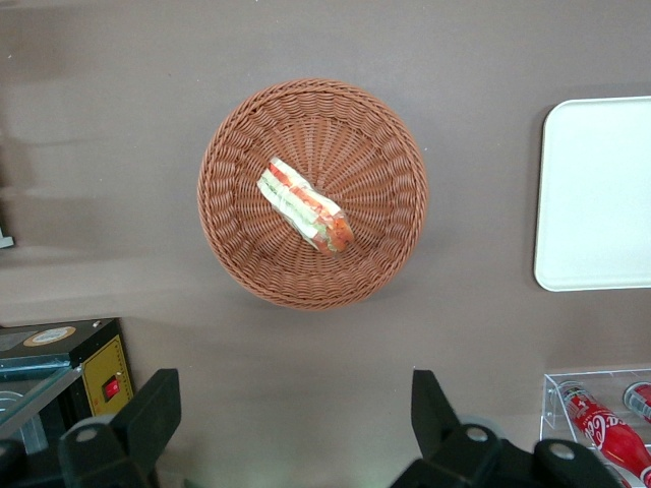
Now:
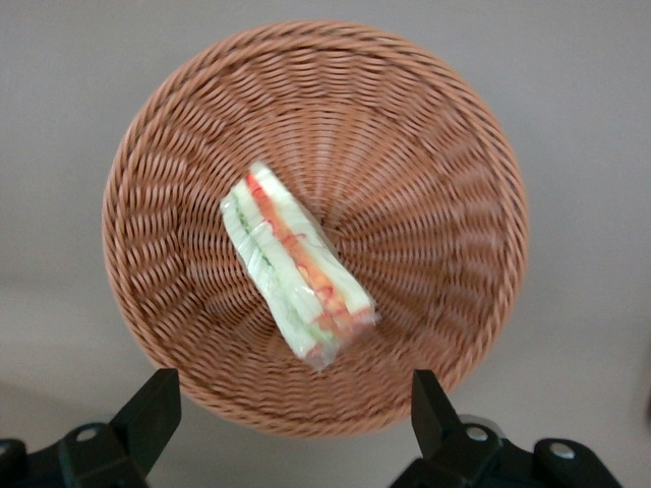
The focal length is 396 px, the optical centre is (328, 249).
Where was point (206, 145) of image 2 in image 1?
[244, 153]
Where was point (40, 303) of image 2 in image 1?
[157, 264]
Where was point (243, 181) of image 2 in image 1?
[267, 169]
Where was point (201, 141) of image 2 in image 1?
[241, 152]
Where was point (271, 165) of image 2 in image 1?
[281, 158]
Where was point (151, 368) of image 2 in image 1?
[227, 294]
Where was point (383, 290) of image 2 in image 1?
[356, 219]
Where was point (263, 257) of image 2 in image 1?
[286, 202]
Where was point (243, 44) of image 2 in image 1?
[259, 97]
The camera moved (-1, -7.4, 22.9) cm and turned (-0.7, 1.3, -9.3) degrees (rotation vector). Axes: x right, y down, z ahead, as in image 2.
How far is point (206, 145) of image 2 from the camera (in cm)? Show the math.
Match in image 1: (244, 153)
Lens distortion: small
Without the rotation = (244, 153) rotated by (0.7, -1.3, 9.3) degrees = (251, 134)
Disparity in x = 251 - 206 = 45 px
Pixels from centre = 251 - 328 = -77 px
Depth = (focal length * move right - pixels from centre * move ahead) / disparity = (396 * (-1) - (-77) * 22.9) / 45 = (-396 - (-1763.3)) / 45 = 1367.3 / 45 = 30.4 cm
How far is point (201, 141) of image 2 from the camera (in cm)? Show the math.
Match in image 1: (241, 152)
Lens distortion: small
Without the rotation = (241, 152) rotated by (0.7, -1.3, 9.3) degrees = (249, 133)
Disparity in x = 249 - 201 = 48 px
Pixels from centre = 249 - 328 = -79 px
Depth = (focal length * move right - pixels from centre * move ahead) / disparity = (396 * (-1) - (-79) * 22.9) / 48 = (-396 - (-1809.1)) / 48 = 1413.1 / 48 = 29.4 cm
